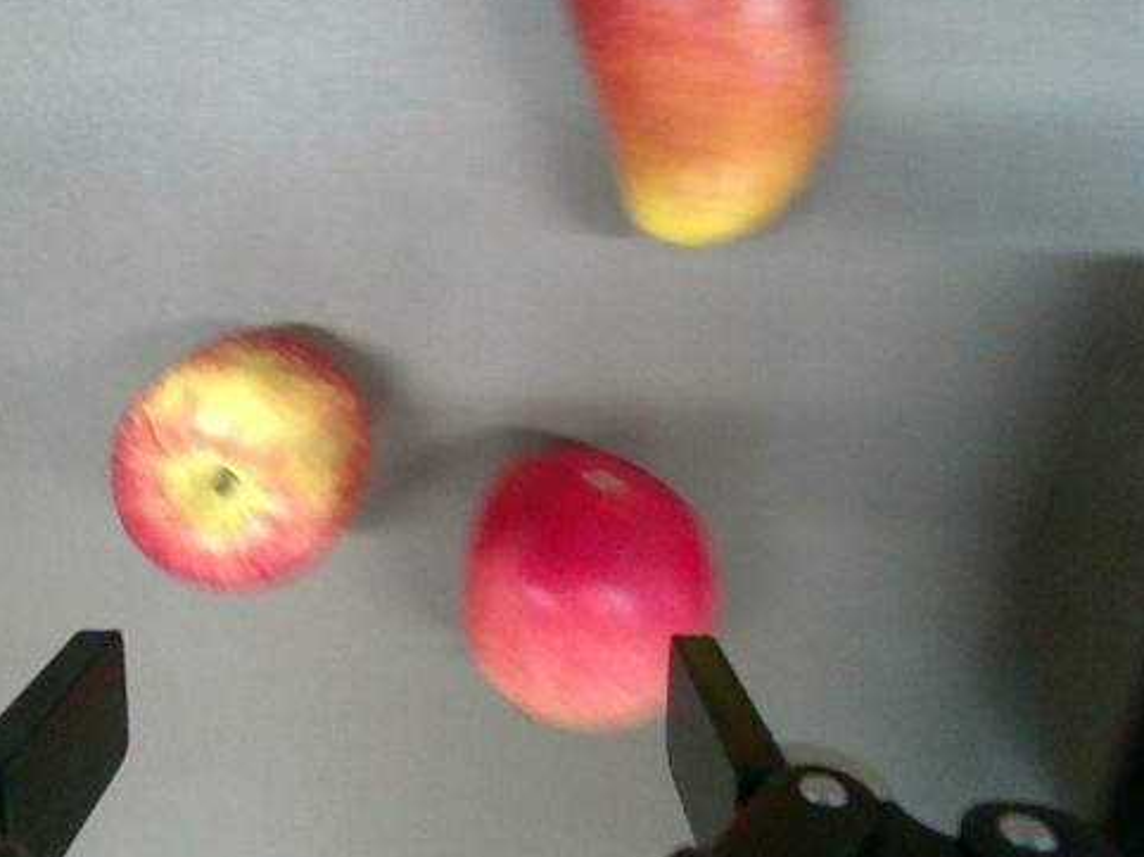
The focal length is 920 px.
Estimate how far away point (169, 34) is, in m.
0.29
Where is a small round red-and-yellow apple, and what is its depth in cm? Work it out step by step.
Position in the image: (240, 459)
Edges: (148, 557), (338, 367)
Apparent size = √((338 − 148)² + (557 − 367)²) = 269 px
Real size ≈ 7.7 cm
Distance from the camera = focal length × real size / apparent size = 920 × 7.7 / 269 = 26.3 cm
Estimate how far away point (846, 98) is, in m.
0.27
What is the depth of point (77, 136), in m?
0.30
